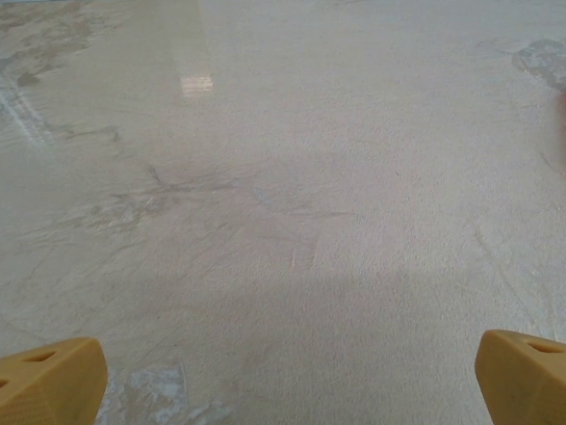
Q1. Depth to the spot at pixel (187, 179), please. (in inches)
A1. It's about 8.4 in away.

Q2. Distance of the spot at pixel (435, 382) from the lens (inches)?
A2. Roughly 5.7 in.

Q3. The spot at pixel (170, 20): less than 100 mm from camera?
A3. no

